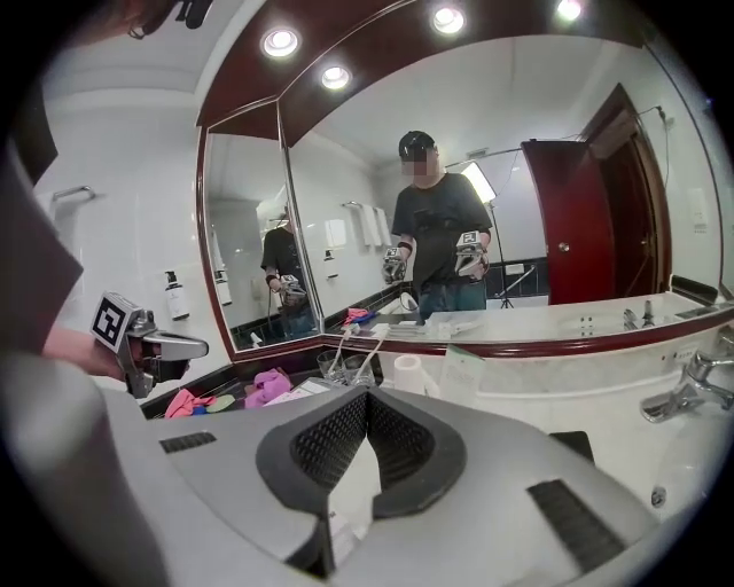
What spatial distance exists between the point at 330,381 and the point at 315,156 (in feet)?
4.542

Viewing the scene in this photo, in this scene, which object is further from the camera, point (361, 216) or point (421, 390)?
point (361, 216)

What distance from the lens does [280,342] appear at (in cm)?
58.7

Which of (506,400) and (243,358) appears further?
(243,358)

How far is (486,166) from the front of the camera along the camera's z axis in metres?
1.298

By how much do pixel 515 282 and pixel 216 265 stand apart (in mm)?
2750

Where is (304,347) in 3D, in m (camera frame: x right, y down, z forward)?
(-0.235, 0.184, 0.588)

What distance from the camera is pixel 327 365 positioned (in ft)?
1.651

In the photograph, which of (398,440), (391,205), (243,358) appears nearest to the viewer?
(398,440)

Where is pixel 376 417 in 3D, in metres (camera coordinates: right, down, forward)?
(0.004, 0.072, 0.091)

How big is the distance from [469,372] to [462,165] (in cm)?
201.6

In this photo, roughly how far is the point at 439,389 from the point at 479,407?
0.319 ft

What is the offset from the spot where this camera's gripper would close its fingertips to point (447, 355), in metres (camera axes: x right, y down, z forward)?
(0.169, 0.070, 0.224)

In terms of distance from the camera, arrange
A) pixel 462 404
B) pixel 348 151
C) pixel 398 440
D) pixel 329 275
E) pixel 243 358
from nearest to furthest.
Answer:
pixel 398 440 < pixel 462 404 < pixel 243 358 < pixel 329 275 < pixel 348 151

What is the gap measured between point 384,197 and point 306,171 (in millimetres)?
978

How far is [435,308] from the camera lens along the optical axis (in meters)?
0.978

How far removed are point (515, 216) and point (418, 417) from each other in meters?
2.330

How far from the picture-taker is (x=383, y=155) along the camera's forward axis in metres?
1.386

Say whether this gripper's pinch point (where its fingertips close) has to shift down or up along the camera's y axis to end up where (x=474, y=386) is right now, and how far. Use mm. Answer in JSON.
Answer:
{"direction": "down", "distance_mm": 107}

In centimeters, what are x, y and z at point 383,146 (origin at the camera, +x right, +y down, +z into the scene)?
(12.4, -134.5, 124.8)

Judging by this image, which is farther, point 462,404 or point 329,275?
point 329,275

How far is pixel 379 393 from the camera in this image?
0.096 m

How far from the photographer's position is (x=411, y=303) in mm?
1480

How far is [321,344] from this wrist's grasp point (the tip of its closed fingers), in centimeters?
52.5

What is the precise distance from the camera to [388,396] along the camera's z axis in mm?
92

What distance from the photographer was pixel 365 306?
4.418 ft

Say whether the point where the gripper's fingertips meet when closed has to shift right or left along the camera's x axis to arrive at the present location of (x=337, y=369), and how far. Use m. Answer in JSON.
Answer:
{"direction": "left", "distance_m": 0.091}
